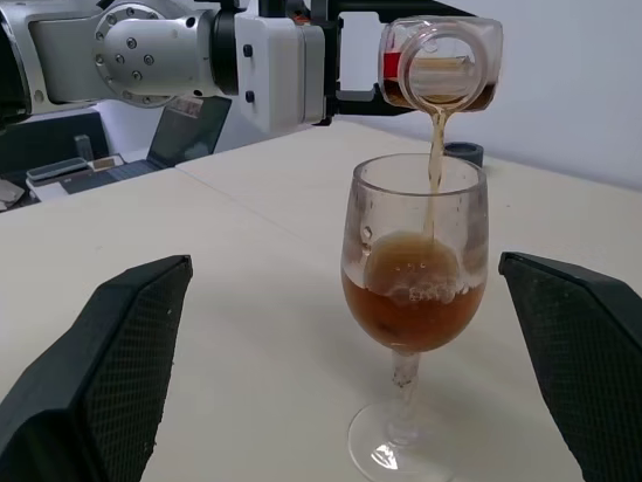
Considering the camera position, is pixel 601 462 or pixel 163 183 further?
pixel 163 183

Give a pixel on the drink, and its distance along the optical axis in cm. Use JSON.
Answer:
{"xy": [436, 163], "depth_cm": 22.5}

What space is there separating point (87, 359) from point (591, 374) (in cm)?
7.6

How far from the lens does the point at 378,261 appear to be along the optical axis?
21.2cm

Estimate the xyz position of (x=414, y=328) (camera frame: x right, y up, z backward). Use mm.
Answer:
(43, -41, -218)

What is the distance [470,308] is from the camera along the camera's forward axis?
22.5 centimetres

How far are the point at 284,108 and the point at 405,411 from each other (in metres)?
0.196

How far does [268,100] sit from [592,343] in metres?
0.173

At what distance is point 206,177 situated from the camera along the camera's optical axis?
2.463 feet

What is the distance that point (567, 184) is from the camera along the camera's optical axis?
655 mm

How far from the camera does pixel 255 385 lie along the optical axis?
1.112ft

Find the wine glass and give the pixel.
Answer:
[412,319]

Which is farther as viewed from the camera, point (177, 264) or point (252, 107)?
point (252, 107)

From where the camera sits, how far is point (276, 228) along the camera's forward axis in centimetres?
56.6

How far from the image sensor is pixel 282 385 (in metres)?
0.338

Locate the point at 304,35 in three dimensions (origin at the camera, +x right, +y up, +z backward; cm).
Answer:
(-0.8, 9.5, -21.1)

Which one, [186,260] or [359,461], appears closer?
[186,260]

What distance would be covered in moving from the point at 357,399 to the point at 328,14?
9.59 inches

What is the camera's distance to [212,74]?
24.9 centimetres
